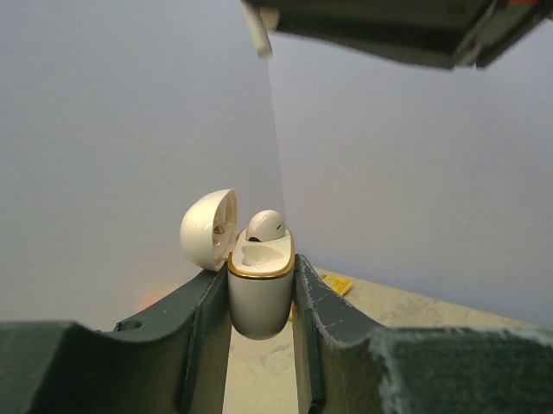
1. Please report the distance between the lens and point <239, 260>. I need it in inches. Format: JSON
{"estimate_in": 4.6}
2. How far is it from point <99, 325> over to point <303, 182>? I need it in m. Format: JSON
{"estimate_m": 0.563}
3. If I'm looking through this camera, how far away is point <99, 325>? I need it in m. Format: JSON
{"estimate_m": 0.611}
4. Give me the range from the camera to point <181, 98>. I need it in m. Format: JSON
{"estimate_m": 0.687}
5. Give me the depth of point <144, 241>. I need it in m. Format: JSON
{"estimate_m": 0.660}
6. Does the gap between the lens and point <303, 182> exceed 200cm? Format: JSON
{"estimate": false}
